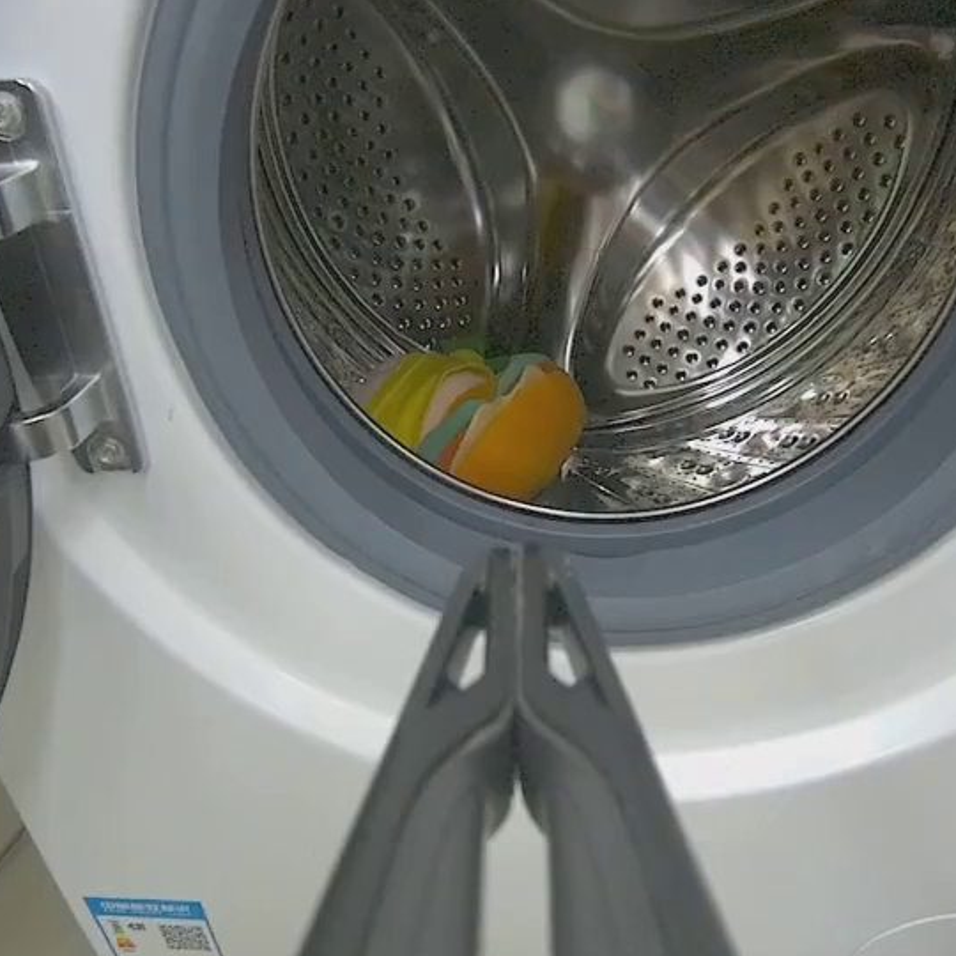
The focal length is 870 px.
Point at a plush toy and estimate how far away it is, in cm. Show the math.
Pixel: (475, 415)
Endpoints: (388, 361), (571, 453)
Apparent size = sqrt((571 - 388)^2 + (453 - 361)^2) = 205 px
Physical size: about 14.0 cm
Distance = focal length * physical size / apparent size = 870 * 14.0 / 205 = 59.4 cm
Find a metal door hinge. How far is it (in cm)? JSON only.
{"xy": [2, 220], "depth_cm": 27.2}
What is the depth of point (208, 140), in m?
0.282
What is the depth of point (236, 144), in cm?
29.3
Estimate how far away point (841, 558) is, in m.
0.356
